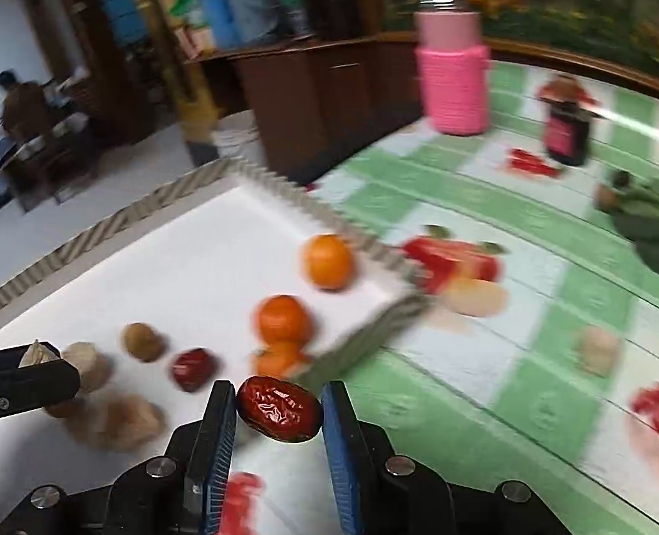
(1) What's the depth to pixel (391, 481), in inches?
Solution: 2.8 in
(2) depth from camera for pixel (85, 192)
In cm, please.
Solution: 257.3 cm
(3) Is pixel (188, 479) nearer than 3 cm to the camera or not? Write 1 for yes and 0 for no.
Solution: 0
